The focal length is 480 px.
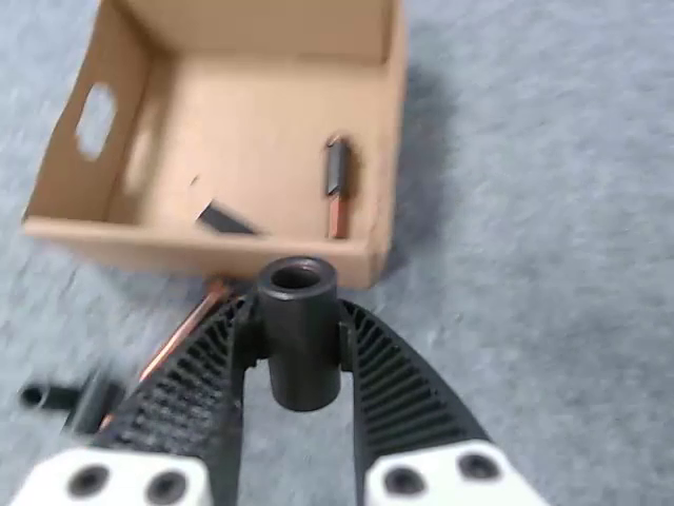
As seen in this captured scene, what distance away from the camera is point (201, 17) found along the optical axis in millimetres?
318

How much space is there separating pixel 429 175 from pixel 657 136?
0.480ft

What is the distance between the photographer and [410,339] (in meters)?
0.272

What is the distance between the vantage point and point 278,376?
0.129 m

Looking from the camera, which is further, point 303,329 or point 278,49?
point 278,49

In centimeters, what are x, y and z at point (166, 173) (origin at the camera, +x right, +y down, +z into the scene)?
(-11.1, -5.0, 32.5)

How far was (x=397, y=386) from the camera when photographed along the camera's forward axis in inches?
3.98

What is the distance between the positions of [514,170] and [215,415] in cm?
27.0

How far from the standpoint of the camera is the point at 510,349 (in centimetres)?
26.5

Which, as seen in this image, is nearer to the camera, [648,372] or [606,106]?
[648,372]

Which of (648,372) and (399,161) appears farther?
(399,161)

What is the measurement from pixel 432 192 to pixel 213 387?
0.236 metres

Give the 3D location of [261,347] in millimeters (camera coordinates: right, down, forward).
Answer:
(-18, 27, 128)

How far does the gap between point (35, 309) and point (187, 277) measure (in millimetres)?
94

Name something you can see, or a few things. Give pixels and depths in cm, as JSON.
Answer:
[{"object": "smooth black cylindrical sleeve", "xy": [297, 348], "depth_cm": 12.2}, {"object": "sleeved bolt", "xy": [337, 186], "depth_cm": 29.0}, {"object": "box", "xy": [190, 247], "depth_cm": 24.1}]

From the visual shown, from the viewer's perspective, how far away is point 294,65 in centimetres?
34.3

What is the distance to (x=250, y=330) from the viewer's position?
4.81 inches

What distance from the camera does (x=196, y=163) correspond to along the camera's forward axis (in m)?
0.324
